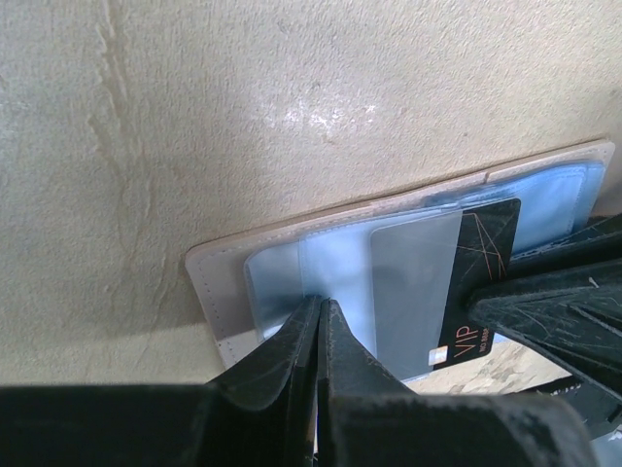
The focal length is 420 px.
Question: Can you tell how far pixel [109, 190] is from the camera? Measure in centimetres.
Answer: Approximately 10.5 cm.

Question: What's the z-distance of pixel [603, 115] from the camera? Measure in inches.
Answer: Approximately 5.7 in.

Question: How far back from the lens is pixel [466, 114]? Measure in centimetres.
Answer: Approximately 12.5 cm.

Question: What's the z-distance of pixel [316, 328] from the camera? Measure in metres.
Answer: Approximately 0.111 m.

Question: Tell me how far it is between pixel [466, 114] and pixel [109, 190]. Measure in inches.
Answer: Approximately 4.0 in.

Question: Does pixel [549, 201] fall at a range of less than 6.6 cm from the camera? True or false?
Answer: False.

